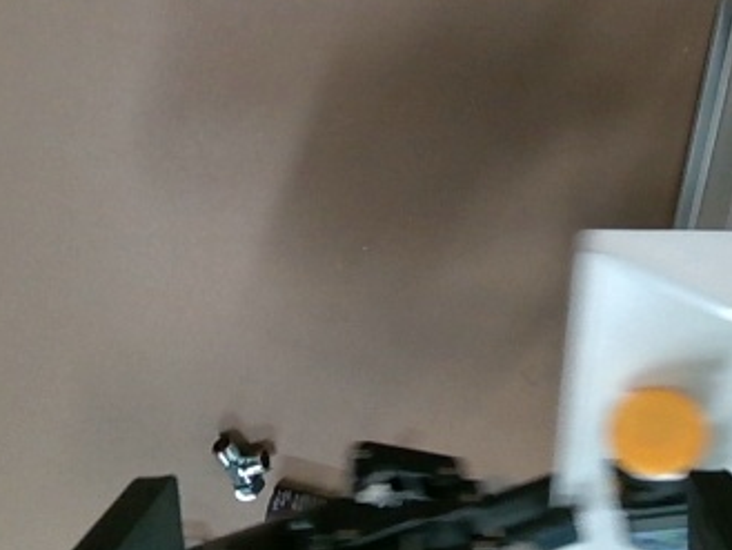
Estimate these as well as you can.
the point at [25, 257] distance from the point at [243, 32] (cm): 25.8
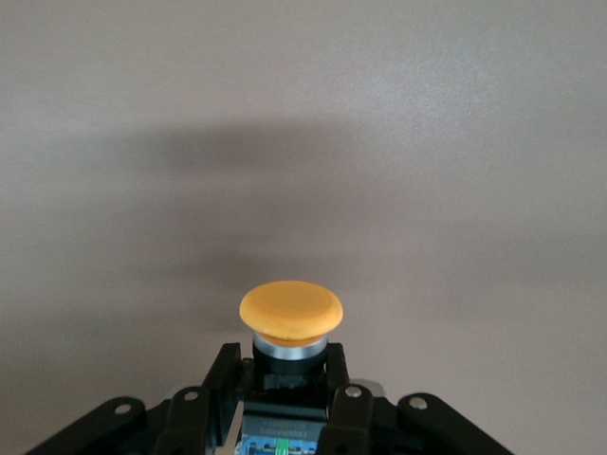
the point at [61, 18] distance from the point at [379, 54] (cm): 20.4
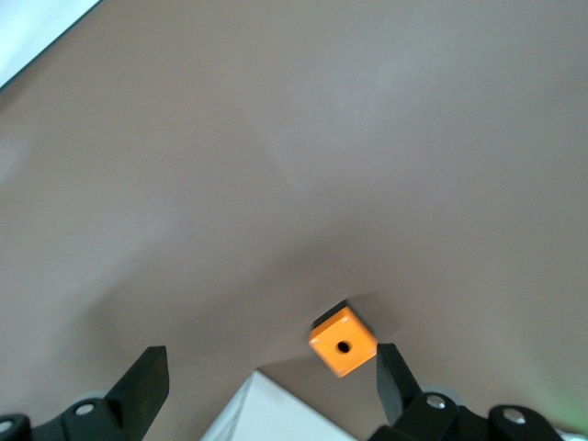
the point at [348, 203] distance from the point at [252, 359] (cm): 32.6
